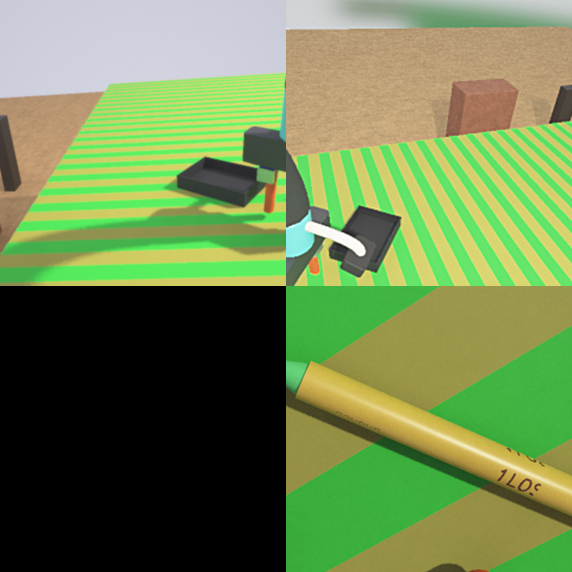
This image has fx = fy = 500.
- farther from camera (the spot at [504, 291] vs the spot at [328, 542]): spot at [328, 542]
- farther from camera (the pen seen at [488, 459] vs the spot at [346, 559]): spot at [346, 559]
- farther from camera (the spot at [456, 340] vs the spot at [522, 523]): spot at [522, 523]
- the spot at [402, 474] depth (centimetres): 14.3
